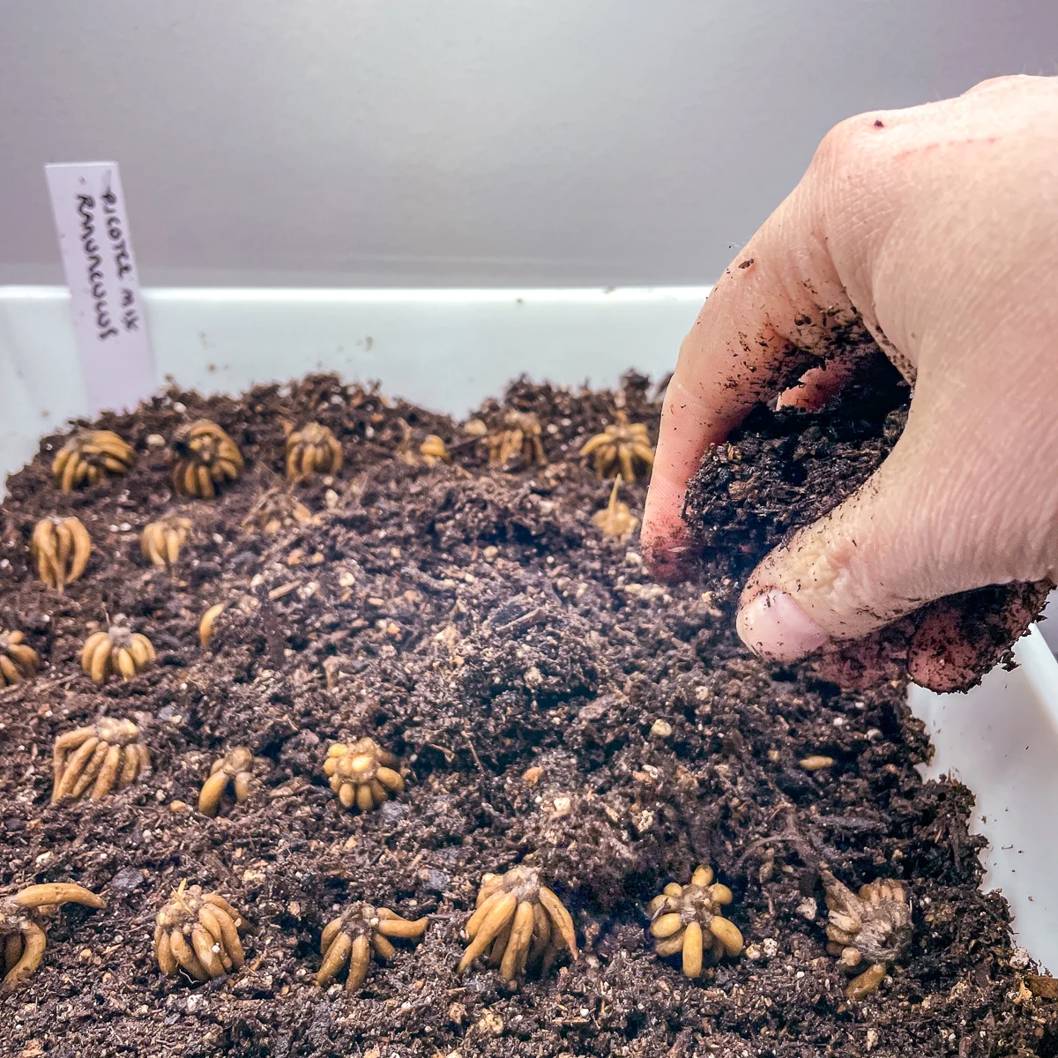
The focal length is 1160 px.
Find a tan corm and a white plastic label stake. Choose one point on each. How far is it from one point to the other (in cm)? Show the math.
Tan corm: at (867, 929), depth ≈ 24.2 cm
White plastic label stake: at (101, 282), depth ≈ 37.3 cm
Difference across the image ≈ 26.4 cm
Depth difference = 37.3 − 24.2 = 13.1 cm
Distance = √(difference across the image² + depth difference²) = √(26.4² + 13.1²) = 29.5 cm
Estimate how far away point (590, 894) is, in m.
0.244
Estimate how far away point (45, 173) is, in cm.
36.1
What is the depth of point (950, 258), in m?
0.173
